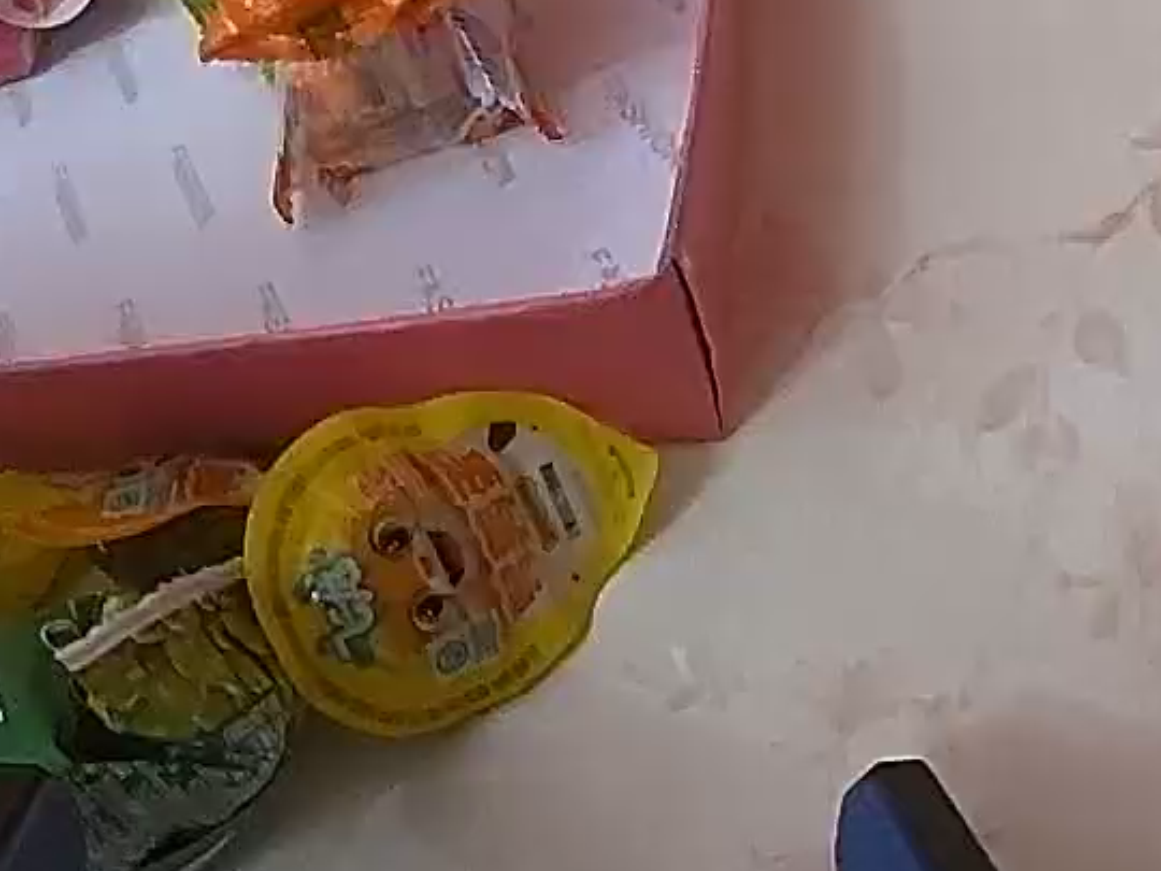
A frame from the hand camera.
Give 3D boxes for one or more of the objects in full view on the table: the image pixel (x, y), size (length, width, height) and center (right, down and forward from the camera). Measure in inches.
- yellow snack package: [420, 570], [1.7, 1.1, 1.0], [-0.6, 0.5, 5.9] in

